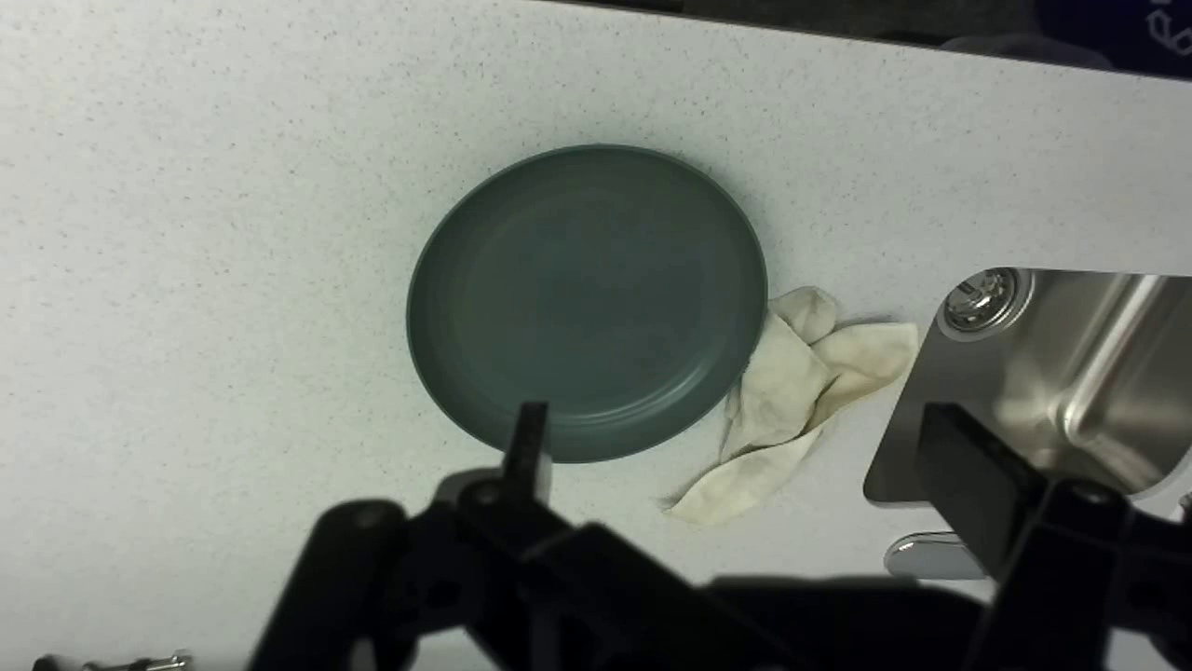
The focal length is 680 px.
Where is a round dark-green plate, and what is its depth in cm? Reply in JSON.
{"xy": [585, 308], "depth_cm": 50.0}
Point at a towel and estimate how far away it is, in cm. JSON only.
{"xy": [817, 369], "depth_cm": 51.0}
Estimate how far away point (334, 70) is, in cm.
39.6
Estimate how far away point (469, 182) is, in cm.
44.3
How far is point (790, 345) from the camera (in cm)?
50.3
